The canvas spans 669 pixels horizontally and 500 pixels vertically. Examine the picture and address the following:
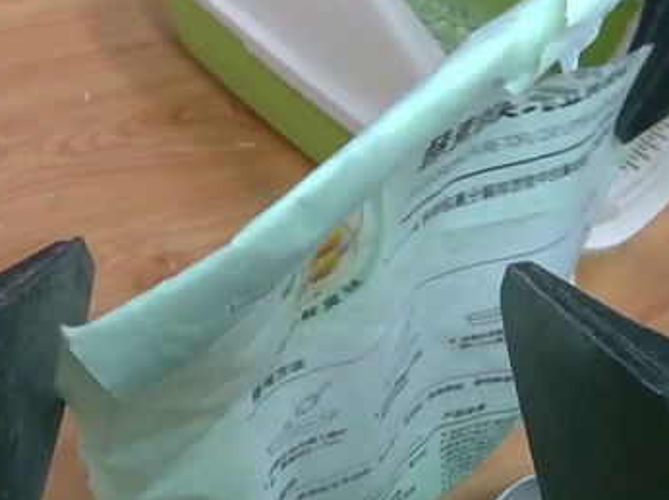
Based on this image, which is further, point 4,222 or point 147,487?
point 4,222

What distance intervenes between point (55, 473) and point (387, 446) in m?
0.167

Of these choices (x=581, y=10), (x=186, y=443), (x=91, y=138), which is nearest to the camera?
(x=581, y=10)

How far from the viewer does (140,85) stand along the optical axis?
481 millimetres

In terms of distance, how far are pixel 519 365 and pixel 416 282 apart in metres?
0.095

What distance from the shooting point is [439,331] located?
256 millimetres

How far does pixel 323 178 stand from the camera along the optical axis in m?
0.118

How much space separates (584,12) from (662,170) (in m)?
0.310

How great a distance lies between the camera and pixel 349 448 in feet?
0.788

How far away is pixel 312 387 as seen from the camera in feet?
0.696

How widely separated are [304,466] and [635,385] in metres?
0.152

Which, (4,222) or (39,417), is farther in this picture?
(4,222)

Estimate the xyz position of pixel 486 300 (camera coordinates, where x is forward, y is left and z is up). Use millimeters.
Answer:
(259, -51, -16)

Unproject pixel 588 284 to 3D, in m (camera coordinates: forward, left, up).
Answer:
(0.485, -0.159, -0.021)

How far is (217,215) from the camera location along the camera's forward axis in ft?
1.443

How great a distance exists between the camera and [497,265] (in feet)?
0.832

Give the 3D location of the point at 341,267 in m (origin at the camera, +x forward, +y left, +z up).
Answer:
(0.193, -0.001, -0.004)

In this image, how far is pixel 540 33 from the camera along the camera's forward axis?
14.4cm

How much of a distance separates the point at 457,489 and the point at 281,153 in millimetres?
222

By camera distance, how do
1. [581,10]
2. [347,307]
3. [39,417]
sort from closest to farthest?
1. [39,417]
2. [581,10]
3. [347,307]

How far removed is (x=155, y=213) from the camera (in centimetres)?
42.9

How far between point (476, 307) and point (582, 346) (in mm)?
150

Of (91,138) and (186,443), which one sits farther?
(91,138)
